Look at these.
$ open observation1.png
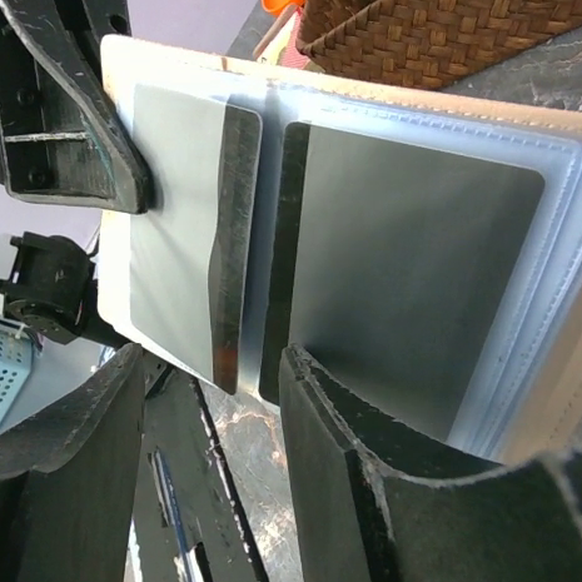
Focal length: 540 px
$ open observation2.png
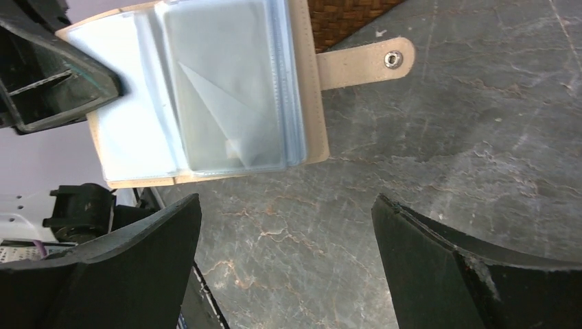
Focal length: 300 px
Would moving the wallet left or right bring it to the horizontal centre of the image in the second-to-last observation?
left

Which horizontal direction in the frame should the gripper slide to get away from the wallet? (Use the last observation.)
right

